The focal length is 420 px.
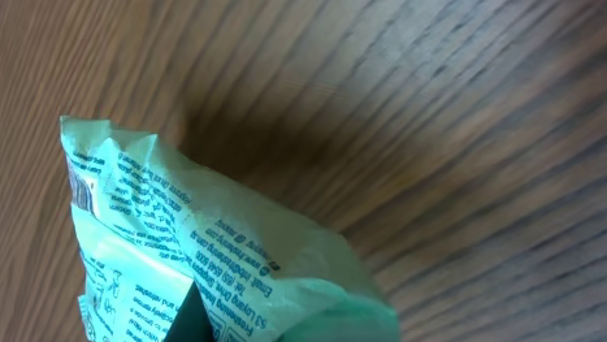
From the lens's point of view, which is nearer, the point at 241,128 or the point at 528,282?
the point at 528,282

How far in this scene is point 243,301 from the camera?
70mm

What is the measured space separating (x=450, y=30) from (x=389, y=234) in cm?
7.1

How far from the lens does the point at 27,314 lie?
0.291 metres

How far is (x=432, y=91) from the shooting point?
0.134m

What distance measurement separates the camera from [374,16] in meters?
0.134

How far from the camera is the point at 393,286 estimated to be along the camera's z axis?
16.1 cm

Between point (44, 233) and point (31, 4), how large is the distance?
13.8cm

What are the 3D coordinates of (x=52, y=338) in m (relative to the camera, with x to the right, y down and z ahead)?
(-0.176, 0.118, 0.285)

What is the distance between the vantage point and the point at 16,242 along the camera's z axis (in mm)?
269

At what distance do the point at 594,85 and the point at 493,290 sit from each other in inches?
2.74

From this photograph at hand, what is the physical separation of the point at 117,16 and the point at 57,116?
0.074 metres

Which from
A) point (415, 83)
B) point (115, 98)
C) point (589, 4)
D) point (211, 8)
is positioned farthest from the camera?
point (115, 98)

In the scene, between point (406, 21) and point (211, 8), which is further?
point (211, 8)

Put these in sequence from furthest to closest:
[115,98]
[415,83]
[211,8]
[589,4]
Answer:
1. [115,98]
2. [211,8]
3. [415,83]
4. [589,4]

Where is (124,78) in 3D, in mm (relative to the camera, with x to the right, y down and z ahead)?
(-83, -43, 186)

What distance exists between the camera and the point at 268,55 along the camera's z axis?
15.3 cm

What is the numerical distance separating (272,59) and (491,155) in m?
0.079

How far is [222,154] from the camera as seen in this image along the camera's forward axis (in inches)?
6.89

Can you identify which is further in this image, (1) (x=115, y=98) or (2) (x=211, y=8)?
(1) (x=115, y=98)

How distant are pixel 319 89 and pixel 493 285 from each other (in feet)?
0.284

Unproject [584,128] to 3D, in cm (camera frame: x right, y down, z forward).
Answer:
(7.6, -1.2, 12.2)

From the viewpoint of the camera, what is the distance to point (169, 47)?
0.556 feet
